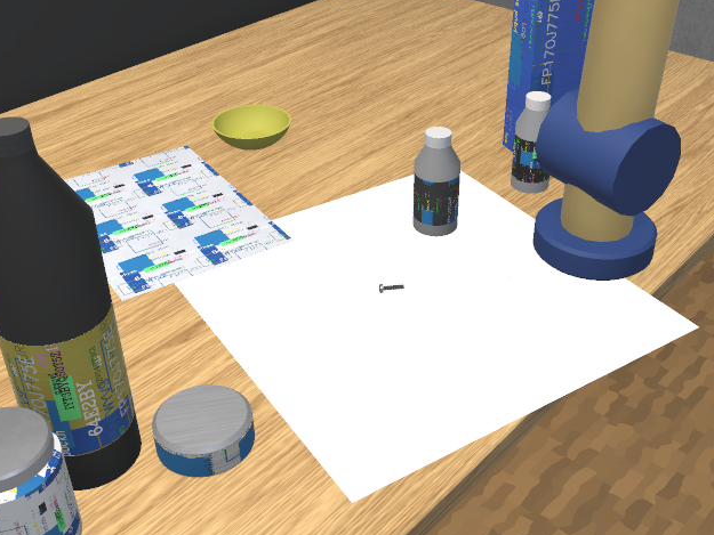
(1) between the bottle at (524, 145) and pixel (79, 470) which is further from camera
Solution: Comparing the bottle at (524, 145) with pixel (79, 470), the object at greater depth is the bottle at (524, 145).
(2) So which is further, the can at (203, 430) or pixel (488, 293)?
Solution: Of the can at (203, 430) and pixel (488, 293), the more distant from the viewpoint is pixel (488, 293).
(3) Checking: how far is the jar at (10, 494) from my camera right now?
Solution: Judging by eye, the jar at (10, 494) is 64 centimeters from the camera.
